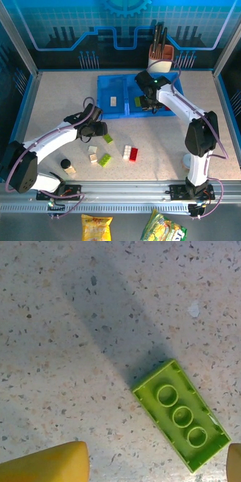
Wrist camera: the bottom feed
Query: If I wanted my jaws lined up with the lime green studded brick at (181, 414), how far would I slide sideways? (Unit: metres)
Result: 0.015 metres to the right
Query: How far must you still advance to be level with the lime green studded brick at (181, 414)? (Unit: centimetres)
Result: 6.7 centimetres
